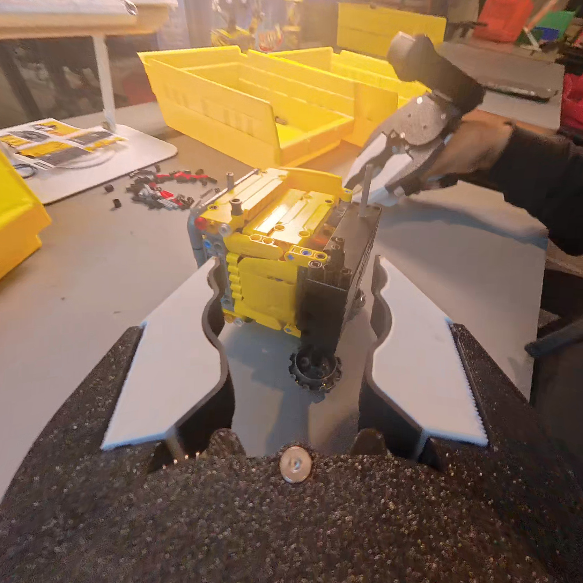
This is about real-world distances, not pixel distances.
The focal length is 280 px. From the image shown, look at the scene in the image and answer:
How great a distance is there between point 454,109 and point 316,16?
2.597 ft

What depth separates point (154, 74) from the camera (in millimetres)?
449

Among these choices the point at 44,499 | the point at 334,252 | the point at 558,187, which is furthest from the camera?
the point at 558,187

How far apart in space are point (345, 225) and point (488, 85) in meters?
0.806

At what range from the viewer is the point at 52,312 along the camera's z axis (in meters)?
0.245

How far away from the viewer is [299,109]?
20.97 inches

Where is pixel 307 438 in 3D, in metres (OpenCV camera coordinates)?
(0.012, 0.099, 0.192)

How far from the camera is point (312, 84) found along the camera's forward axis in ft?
1.630

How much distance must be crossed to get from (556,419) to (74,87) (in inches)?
108.01

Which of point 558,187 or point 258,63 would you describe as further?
point 258,63

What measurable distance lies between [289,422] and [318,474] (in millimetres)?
158

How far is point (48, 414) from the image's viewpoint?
19.4 centimetres

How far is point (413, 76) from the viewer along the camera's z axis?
0.828ft

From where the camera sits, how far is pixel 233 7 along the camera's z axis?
21.25 inches

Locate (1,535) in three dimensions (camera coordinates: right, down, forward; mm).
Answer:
(-47, 40, 49)

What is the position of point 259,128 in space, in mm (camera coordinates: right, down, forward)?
(-40, -220, 377)

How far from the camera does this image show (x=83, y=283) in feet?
0.876

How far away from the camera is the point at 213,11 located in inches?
20.90

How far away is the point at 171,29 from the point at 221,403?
2.337ft

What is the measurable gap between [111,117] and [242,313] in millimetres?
437

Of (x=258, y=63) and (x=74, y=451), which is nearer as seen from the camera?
(x=74, y=451)

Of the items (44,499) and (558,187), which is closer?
(44,499)

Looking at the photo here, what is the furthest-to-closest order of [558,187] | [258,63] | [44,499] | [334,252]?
[258,63]
[558,187]
[334,252]
[44,499]
